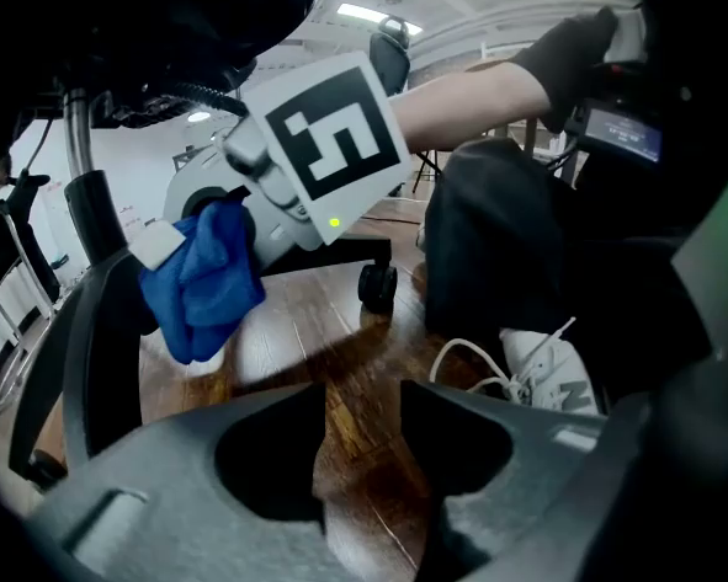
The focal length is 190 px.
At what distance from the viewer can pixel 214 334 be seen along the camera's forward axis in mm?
123

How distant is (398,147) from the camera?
9.3 cm

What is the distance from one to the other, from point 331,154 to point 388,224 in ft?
1.746

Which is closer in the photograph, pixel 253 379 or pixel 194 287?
pixel 194 287

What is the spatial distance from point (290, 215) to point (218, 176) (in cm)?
6.9

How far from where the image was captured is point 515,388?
114 millimetres

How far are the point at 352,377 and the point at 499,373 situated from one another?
0.469 feet

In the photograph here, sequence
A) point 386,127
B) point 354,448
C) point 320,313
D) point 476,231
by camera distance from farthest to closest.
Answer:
point 320,313, point 476,231, point 354,448, point 386,127

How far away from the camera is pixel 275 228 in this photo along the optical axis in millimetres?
134

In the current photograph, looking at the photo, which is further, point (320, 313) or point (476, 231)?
point (320, 313)

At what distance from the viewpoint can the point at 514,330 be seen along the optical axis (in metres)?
0.152

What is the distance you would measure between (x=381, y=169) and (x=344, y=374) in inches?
7.42

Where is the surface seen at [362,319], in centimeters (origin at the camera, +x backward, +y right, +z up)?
(-25.6, -0.2, -3.9)

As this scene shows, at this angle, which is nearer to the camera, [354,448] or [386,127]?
[386,127]

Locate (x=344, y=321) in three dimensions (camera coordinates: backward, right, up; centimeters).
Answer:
(-25.3, -2.7, -4.3)

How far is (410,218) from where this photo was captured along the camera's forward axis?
64.1 centimetres

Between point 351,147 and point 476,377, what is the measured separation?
230 millimetres

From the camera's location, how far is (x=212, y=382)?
0.178 metres

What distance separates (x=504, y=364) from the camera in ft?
0.547

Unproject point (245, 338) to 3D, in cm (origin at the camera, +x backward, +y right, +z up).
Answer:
(-23.4, -16.8, -6.8)

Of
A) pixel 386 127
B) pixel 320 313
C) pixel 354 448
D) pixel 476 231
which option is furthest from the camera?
pixel 320 313

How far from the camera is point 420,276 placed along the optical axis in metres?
0.334

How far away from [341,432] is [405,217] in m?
0.676
